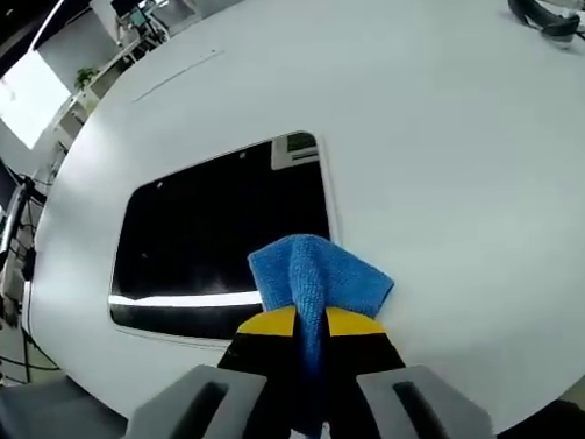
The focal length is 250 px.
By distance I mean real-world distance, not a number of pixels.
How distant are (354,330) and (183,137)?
10.79 inches

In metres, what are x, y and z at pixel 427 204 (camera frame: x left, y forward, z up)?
(-0.090, 0.146, 0.009)

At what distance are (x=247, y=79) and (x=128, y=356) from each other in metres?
0.34

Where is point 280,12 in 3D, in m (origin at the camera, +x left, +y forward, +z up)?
(0.028, 0.400, 0.457)

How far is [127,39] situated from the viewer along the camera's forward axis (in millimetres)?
2865

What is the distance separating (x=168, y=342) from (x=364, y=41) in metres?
0.40

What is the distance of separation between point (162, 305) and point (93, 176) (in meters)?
0.33

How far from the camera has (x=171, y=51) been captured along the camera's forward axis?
52.4 centimetres

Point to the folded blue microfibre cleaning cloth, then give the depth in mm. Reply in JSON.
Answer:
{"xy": [319, 278], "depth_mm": 114}

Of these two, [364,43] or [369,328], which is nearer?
[369,328]

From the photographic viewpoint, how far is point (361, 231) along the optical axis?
0.15 m

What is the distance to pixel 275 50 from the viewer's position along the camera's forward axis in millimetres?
300

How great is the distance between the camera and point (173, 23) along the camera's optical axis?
1493 mm

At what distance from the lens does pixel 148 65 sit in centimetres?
55.7

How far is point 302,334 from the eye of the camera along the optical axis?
9.6 cm

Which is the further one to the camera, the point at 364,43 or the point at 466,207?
the point at 364,43

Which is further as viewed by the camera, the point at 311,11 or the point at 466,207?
the point at 311,11

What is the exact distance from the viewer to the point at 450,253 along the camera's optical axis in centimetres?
12.9
